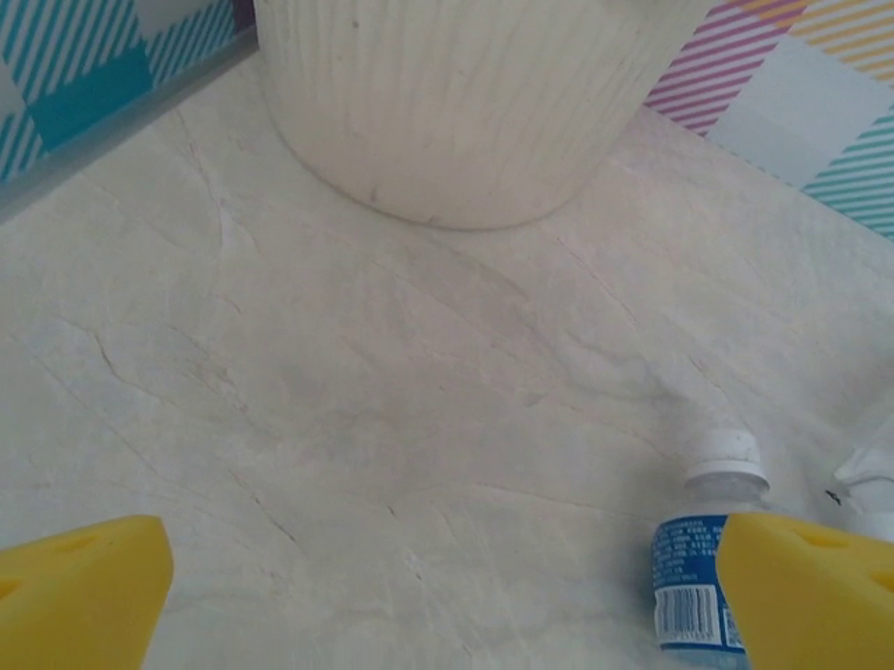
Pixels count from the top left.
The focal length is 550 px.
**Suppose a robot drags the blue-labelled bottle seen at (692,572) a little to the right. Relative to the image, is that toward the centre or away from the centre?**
away from the centre

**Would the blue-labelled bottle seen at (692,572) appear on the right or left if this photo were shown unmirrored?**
right

